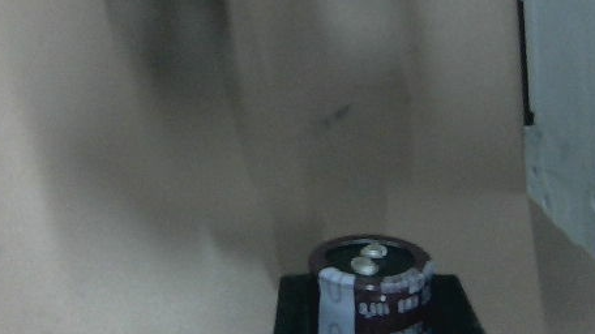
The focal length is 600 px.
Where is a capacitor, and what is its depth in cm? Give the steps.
Pixel: (373, 288)
Edge pixels: (315, 320), (429, 320)
Size in pixels = 429 - 315 = 114 px
Actual size ≈ 2.7 cm
Distance = focal length × actual size / size in pixels = 600 × 2.7 / 114 = 14.2 cm
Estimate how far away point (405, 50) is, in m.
0.17
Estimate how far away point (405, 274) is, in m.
0.14
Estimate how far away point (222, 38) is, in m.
0.16
